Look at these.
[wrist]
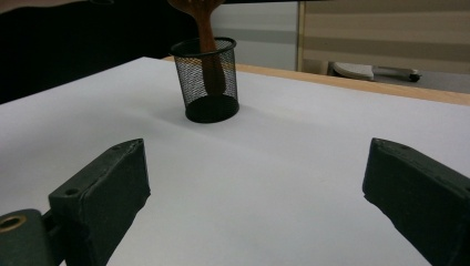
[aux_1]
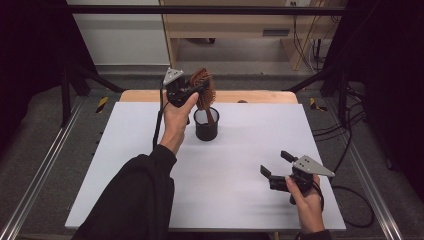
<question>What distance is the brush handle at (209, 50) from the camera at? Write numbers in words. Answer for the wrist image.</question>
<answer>thirty-two centimetres</answer>
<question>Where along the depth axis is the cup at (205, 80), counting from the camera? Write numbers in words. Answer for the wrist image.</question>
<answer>thirty-one centimetres</answer>
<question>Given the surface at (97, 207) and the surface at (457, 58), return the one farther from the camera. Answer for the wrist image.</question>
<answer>the surface at (457, 58)</answer>
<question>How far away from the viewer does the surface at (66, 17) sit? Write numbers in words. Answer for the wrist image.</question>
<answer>ninety-two centimetres</answer>
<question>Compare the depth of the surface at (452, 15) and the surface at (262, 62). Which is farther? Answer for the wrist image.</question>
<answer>the surface at (262, 62)</answer>
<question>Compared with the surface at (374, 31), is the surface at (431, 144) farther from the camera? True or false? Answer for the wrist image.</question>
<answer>false</answer>
